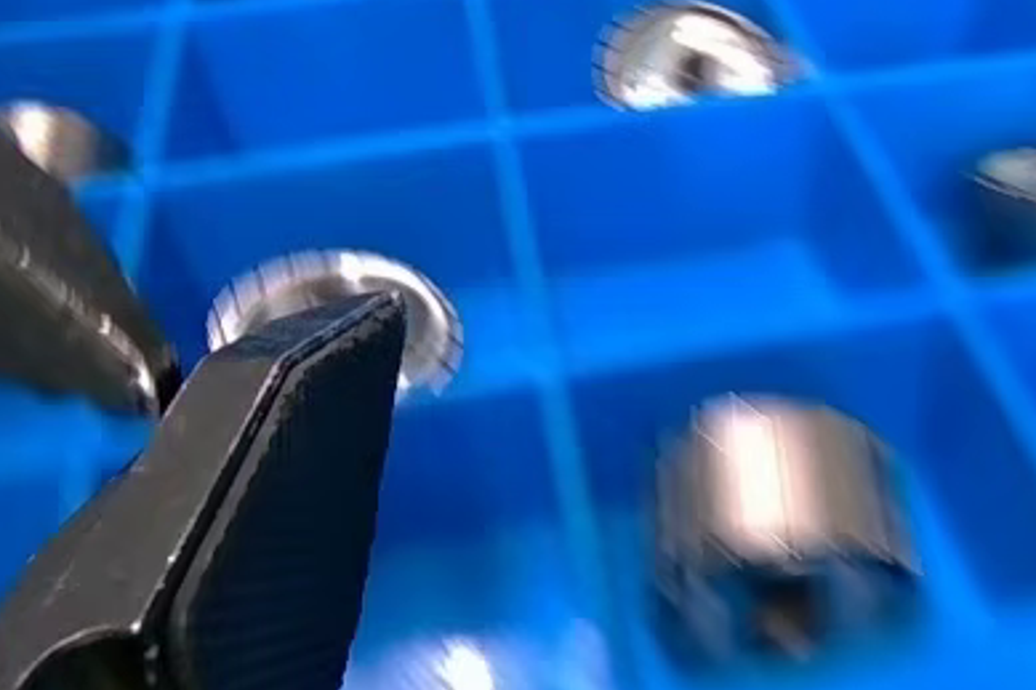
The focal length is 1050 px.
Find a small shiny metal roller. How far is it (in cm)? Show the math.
Location: (683, 49)
Edges: (596, 62), (775, 40)
Span in the image = sqrt((775 - 596)^2 + (62 - 40)^2) = 180 px
Actual span ≈ 3.4 cm
Distance from the camera = focal length * actual span / span in the image = 1050 * 3.4 / 180 = 19.8 cm
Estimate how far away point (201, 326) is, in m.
0.163
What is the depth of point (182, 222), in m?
0.157
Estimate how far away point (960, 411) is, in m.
0.142
